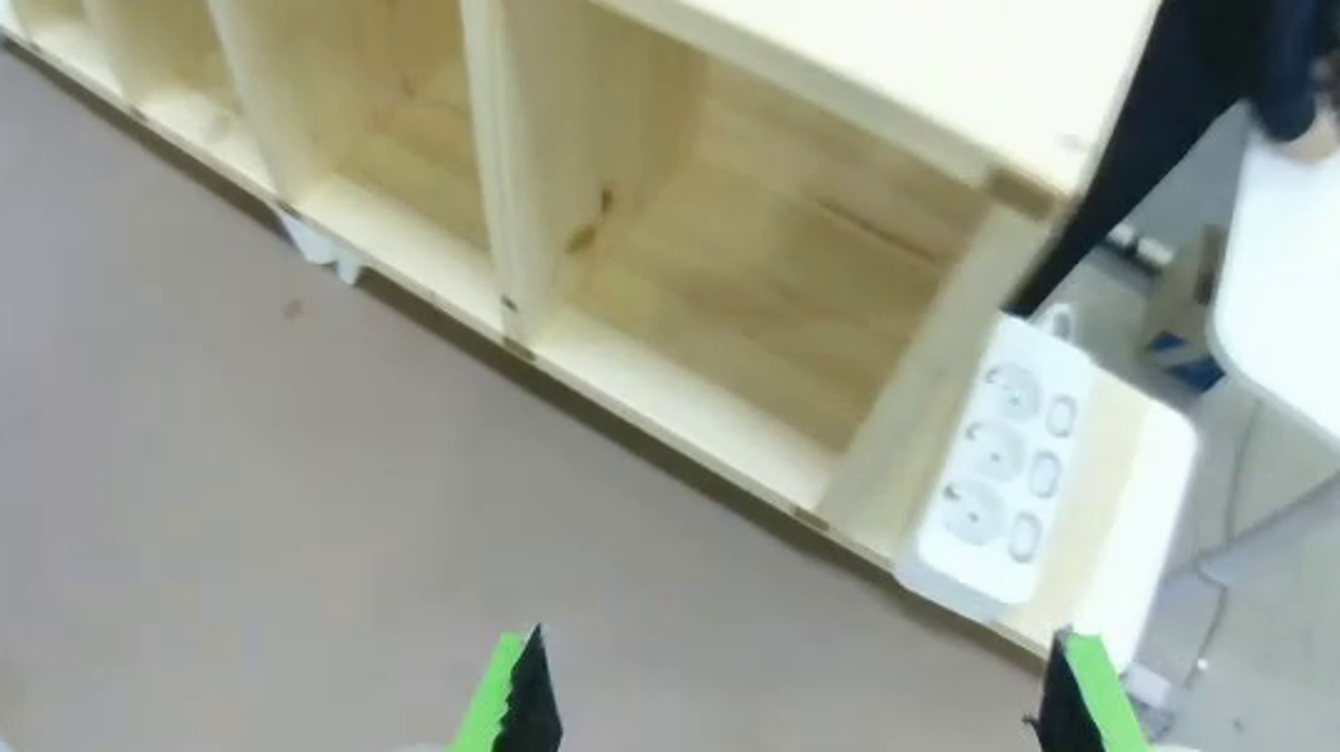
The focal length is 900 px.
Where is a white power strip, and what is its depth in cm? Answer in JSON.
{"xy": [972, 556], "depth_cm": 45.6}
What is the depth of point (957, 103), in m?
0.244
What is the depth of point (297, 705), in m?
0.444
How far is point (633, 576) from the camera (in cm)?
51.6
